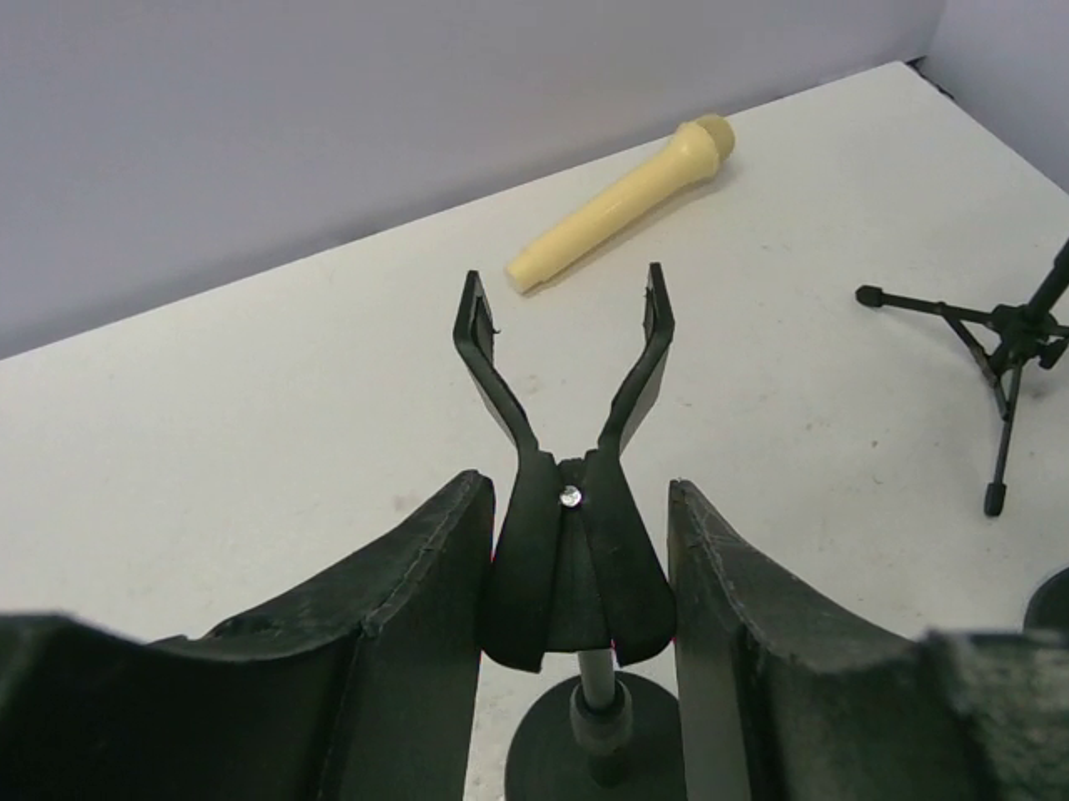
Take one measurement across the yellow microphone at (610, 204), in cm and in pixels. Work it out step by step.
Actual size ≈ 22.7 cm
Edges: (508, 269), (730, 129)
Size in pixels = √((730 − 508)² + (269 − 129)²) = 262 px
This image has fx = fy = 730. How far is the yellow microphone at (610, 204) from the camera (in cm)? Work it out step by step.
Depth = focal length × actual size / size in pixels = 730 × 22.7 / 262 = 63.2 cm
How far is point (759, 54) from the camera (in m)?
0.675
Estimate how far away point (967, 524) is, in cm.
46.8
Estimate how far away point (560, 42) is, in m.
0.577
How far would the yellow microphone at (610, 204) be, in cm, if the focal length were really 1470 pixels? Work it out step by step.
Depth = focal length × actual size / size in pixels = 1470 × 22.7 / 262 = 127.4 cm
